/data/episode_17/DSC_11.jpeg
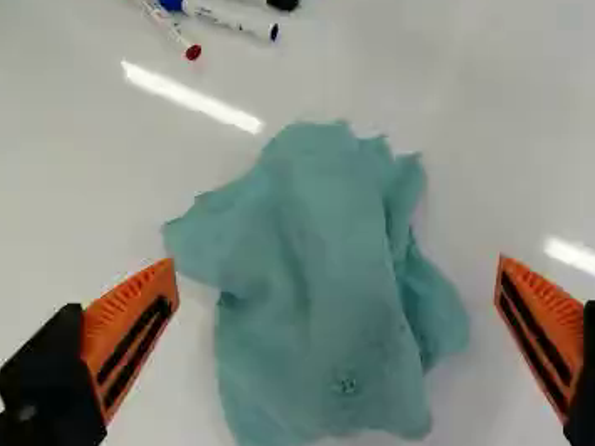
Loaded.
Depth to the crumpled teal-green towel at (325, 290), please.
The camera is 23 centimeters from the crumpled teal-green towel at (325, 290).
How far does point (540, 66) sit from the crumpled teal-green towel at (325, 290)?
That's roughly 28 centimeters.
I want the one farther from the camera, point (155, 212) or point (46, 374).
Looks like point (155, 212).
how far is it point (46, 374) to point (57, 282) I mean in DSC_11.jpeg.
21 centimeters
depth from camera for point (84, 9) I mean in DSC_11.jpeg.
The depth is 37 centimeters.
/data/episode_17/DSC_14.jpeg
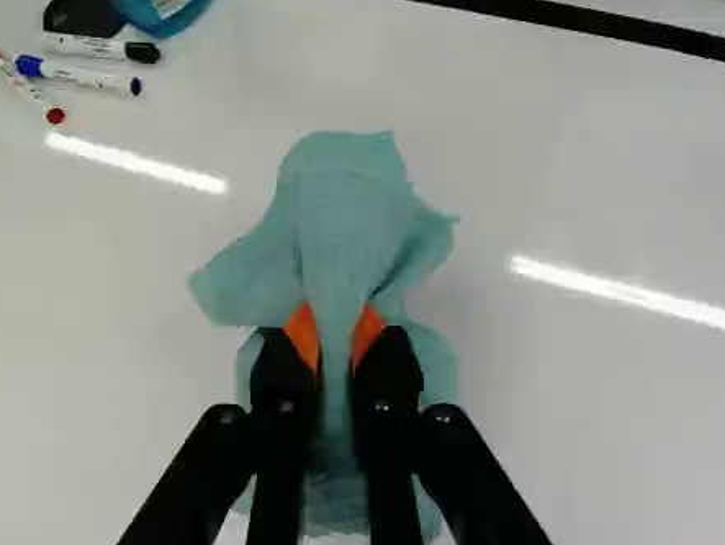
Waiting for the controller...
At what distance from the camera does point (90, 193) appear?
30 centimeters from the camera.
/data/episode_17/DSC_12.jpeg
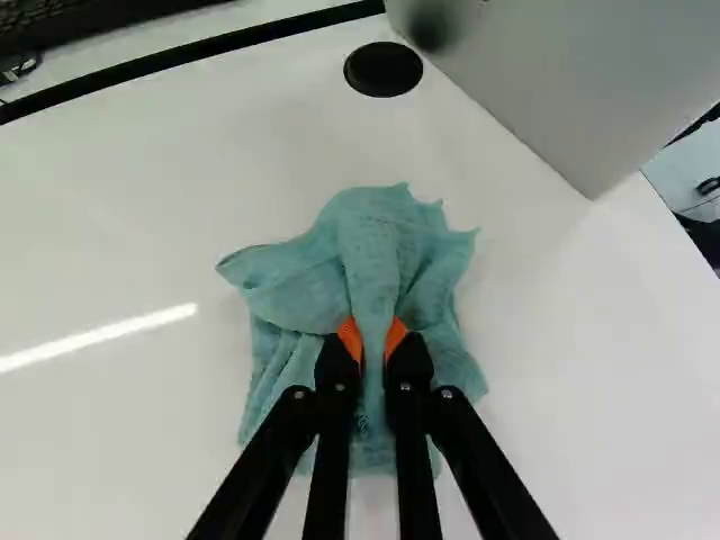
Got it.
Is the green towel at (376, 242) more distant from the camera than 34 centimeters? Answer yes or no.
no
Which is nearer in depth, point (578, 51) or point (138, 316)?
Point (578, 51) is nearer the lens.
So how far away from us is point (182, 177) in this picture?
About 26 centimeters from the camera.
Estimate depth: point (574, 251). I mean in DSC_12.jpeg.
Looks like 22 centimeters.
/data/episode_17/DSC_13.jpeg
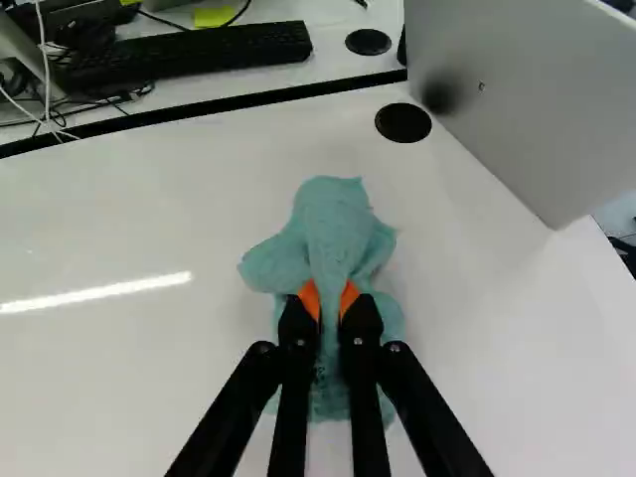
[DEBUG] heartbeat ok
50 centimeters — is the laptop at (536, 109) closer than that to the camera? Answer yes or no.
yes
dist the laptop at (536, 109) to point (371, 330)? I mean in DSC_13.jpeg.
Around 28 centimeters, point to point.
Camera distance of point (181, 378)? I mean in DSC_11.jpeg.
27 centimeters or so.
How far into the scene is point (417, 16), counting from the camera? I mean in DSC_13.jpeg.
Approximately 28 centimeters.
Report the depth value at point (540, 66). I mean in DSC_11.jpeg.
Estimated at 32 centimeters.
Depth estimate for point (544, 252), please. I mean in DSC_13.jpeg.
Somewhere near 28 centimeters.
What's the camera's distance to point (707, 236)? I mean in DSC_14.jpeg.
Close to 34 centimeters.
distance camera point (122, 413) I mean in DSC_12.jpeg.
Its depth is about 19 centimeters.
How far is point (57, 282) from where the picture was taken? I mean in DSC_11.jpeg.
Looks like 30 centimeters.
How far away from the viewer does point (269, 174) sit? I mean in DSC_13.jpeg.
Maybe 34 centimeters.
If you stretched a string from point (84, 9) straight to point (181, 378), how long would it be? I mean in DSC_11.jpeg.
Close to 34 centimeters.
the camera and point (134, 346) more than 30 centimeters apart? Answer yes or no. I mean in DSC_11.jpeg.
no
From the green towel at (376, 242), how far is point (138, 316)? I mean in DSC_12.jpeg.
About 20 centimeters.
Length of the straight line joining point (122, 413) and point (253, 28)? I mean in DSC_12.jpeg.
Somewhere around 43 centimeters.
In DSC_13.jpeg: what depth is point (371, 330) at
Estimated at 13 centimeters.
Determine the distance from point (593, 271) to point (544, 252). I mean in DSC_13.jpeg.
They're about 6 centimeters apart.
